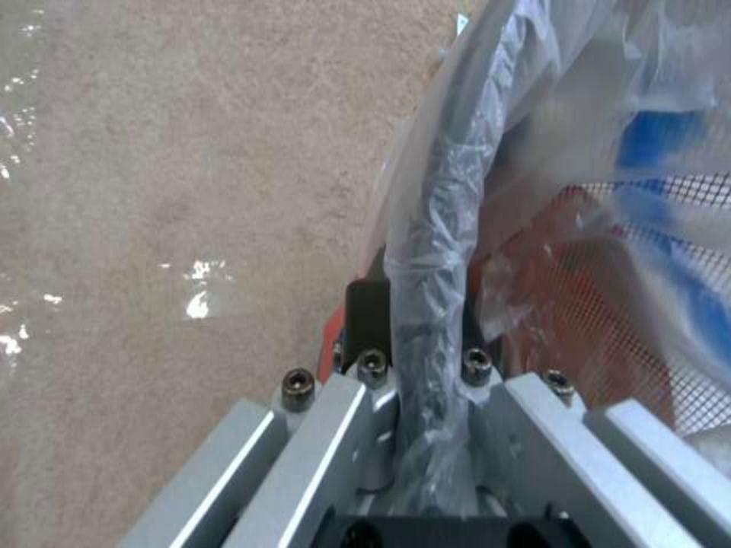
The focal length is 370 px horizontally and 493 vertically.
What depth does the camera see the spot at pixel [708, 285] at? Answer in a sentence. The spot at pixel [708, 285] is at a depth of 17.5 centimetres.
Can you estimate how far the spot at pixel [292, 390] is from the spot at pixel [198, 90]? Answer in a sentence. As the crow flies, the spot at pixel [198, 90] to the spot at pixel [292, 390] is 39.0 centimetres.
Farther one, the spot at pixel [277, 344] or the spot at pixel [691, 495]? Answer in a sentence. Of the spot at pixel [277, 344] and the spot at pixel [691, 495], the one with the larger depth is the spot at pixel [277, 344].
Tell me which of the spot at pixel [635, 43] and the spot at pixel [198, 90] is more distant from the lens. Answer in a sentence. Between the spot at pixel [198, 90] and the spot at pixel [635, 43], the one that lies farther from the camera is the spot at pixel [198, 90].
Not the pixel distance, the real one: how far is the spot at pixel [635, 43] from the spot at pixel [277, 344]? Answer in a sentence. The estimated distance from the spot at pixel [277, 344] to the spot at pixel [635, 43] is 31.1 centimetres.
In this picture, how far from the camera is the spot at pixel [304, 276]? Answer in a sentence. The camera is separated from the spot at pixel [304, 276] by 37.9 centimetres.
